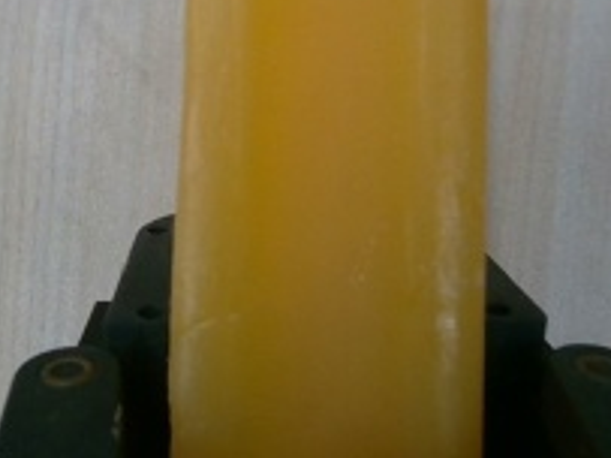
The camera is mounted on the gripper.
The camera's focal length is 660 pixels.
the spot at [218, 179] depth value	66 millimeters
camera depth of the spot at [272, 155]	65 millimeters
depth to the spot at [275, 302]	65 millimeters
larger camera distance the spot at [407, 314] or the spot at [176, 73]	the spot at [176, 73]
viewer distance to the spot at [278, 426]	65 millimeters
